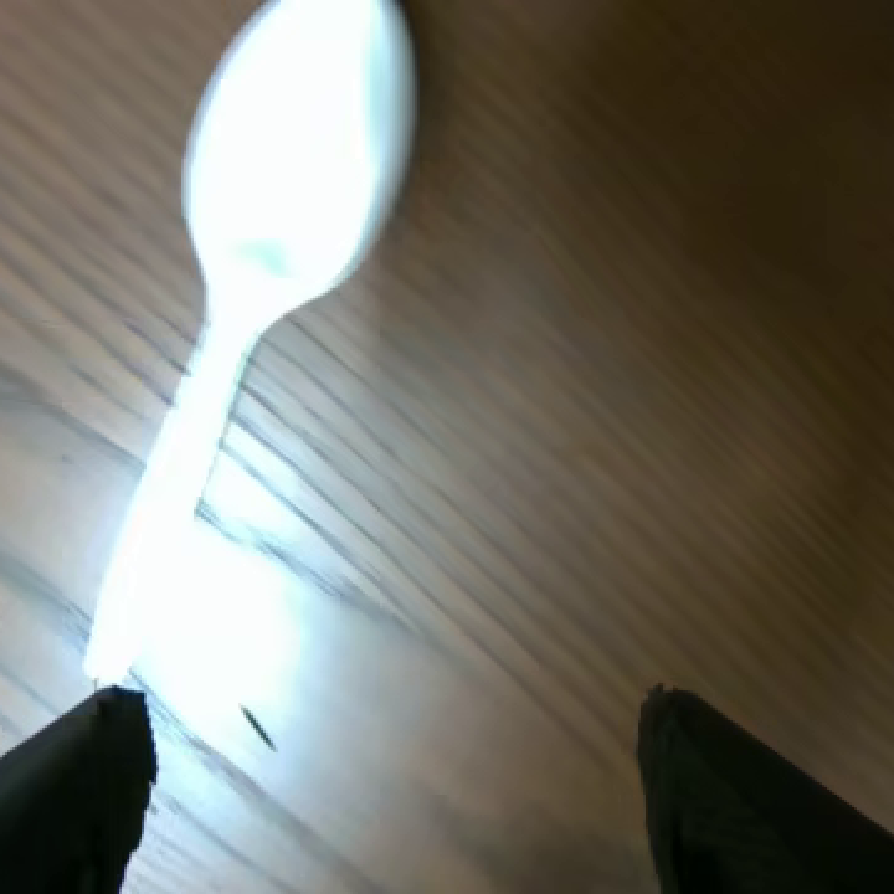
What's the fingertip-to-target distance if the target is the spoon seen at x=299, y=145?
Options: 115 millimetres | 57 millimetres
115 millimetres
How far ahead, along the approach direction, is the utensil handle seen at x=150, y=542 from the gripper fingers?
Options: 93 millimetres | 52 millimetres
93 millimetres
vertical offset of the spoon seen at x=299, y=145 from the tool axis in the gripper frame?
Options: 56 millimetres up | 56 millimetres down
56 millimetres up
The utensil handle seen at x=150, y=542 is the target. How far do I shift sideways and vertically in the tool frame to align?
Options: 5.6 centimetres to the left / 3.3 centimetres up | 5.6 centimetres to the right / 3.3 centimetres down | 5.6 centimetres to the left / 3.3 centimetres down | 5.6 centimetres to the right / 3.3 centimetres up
5.6 centimetres to the left / 3.3 centimetres down
